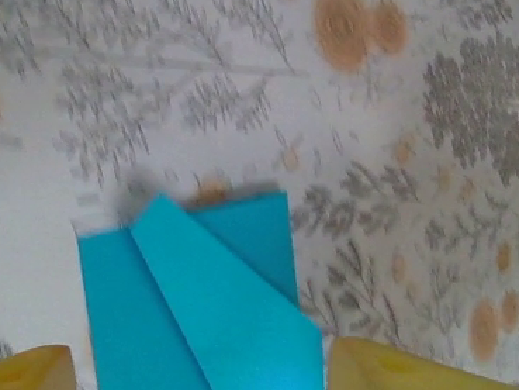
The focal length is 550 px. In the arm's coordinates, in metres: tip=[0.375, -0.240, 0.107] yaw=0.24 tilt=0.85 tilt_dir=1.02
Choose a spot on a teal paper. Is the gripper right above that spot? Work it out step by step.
Teal paper: pixel (210, 372)
Going straight down, the gripper lands at: (10, 310)
Offset right in the image ≈ 0.073 m
Offset up in the image ≈ -0.029 m
Image right, in the arm's axes = (cos(yaw), sin(yaw)) = (cos(0.24), sin(0.24)) = (0.971, 0.238)
Image up, in the arm's axes = (-sin(yaw), cos(yaw)) = (-0.238, 0.971)
Move = offset right × image right + offset up × image up = 0.073 × (0.971, 0.238) + (-0.029) × (-0.238, 0.971) = (0.078, -0.011) m
Target = tip + move = (0.375, -0.240) + (0.078, -0.011) = (0.453, -0.251) m
Distance to move = √(0.078² + (-0.011)²) = 0.079 m
Lined up (within 0.02 m)? 0.079 ≥ 0.02, so no
